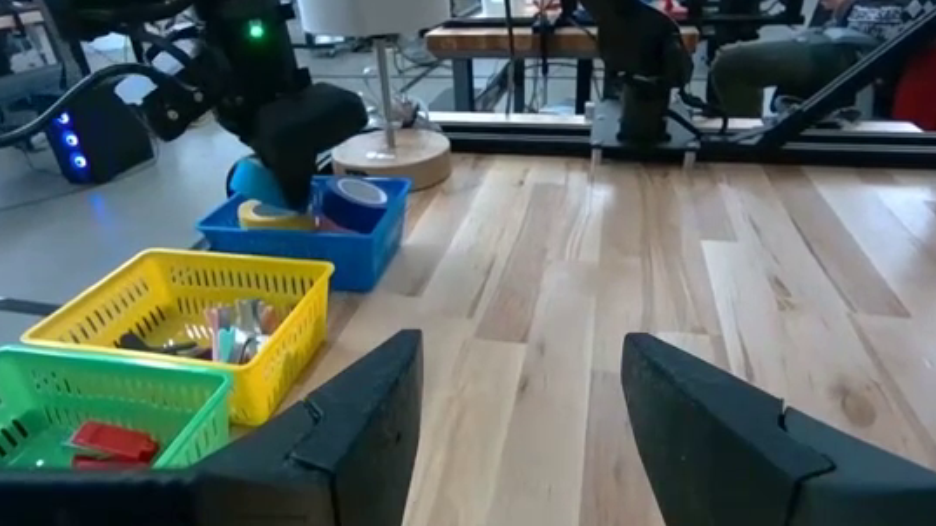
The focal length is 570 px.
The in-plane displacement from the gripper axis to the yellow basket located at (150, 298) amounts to 24.8 cm left and 10.4 cm down.
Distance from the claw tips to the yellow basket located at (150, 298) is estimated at 38.9 cm.
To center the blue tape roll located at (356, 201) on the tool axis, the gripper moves 10.6 cm left and 4.7 cm down.
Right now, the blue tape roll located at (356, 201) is 36.7 cm from the gripper tips.
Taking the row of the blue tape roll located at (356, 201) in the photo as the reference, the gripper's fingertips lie below it.
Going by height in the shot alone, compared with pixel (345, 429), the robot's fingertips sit higher.
